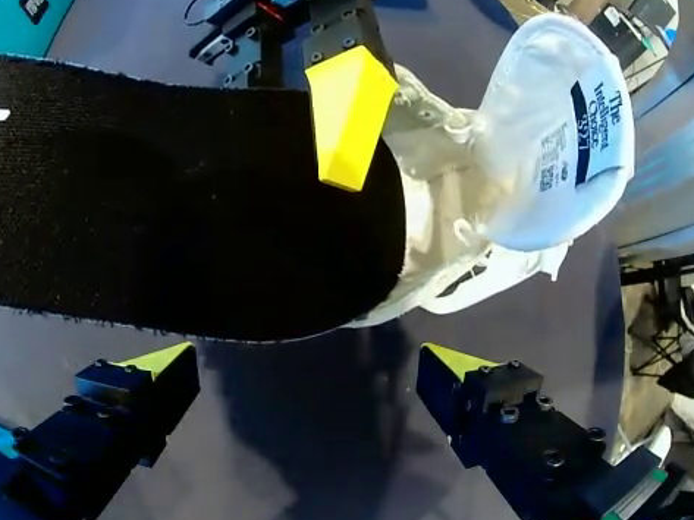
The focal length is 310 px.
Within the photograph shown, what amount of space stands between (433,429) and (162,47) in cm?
41.1

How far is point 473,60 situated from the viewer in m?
0.254

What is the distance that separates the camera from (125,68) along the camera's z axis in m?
0.201

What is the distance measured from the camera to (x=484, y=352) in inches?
8.38

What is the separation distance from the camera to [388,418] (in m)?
0.197

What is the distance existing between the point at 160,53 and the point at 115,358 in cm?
27.6

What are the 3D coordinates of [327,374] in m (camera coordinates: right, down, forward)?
(-0.011, 0.076, 0.195)

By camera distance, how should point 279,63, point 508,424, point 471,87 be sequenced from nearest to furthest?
point 508,424
point 279,63
point 471,87

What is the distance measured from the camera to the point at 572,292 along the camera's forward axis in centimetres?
23.3

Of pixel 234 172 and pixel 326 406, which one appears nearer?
pixel 234 172

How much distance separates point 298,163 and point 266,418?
0.571ft

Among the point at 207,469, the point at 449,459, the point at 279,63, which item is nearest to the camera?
the point at 279,63

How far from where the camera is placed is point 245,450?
0.179 m

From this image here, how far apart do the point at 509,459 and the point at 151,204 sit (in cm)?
9.3

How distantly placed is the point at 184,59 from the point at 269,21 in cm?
17.8

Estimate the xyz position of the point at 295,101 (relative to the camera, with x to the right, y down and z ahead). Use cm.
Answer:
(-1.4, -4.5, 8.0)

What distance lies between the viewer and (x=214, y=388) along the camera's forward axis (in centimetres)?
18.3

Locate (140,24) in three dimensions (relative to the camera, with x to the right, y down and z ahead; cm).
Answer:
(-22.2, -25.9, 20.9)

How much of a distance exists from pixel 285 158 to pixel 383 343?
0.511 ft

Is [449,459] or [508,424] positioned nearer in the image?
[508,424]

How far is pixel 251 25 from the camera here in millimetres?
100

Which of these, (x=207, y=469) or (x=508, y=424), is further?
(x=207, y=469)

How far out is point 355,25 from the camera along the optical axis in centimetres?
7.2
